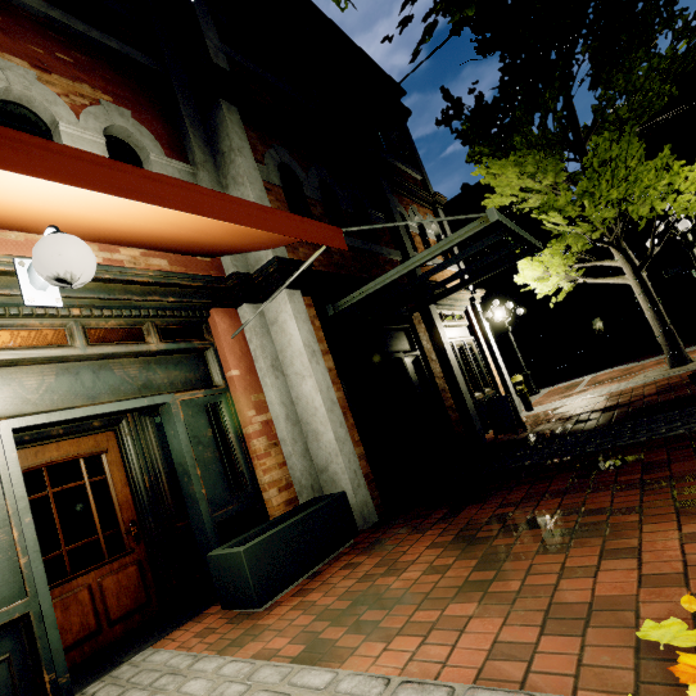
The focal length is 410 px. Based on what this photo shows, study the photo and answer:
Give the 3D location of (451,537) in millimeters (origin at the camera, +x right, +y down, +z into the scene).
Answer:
(898, 1648, 3491)

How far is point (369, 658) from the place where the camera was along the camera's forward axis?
213cm

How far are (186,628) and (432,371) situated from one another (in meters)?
5.83

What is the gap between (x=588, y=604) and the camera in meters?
1.98

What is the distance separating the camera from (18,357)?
11.3ft

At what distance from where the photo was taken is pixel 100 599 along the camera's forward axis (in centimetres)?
410

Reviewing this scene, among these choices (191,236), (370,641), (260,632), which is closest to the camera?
(370,641)

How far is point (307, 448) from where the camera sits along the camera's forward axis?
5.13 metres

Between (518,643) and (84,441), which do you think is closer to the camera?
(518,643)

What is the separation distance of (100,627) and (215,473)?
184 cm

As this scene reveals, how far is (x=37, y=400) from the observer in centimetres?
348

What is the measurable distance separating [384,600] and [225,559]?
4.72ft

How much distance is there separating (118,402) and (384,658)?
317 cm

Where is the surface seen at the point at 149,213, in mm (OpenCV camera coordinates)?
(-1517, -1020, 3196)

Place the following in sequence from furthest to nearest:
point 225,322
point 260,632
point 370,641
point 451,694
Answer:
point 225,322, point 260,632, point 370,641, point 451,694

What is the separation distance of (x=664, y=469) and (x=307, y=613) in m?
3.13

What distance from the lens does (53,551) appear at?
13.1 feet

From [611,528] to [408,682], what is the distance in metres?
1.75

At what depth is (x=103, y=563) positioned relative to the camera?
4.21 metres

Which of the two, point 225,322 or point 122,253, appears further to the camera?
point 225,322

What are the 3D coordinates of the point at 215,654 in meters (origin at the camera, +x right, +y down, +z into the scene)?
(-0.95, 2.18, 2.81)

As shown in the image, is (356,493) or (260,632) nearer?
(260,632)

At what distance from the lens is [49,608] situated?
115 inches
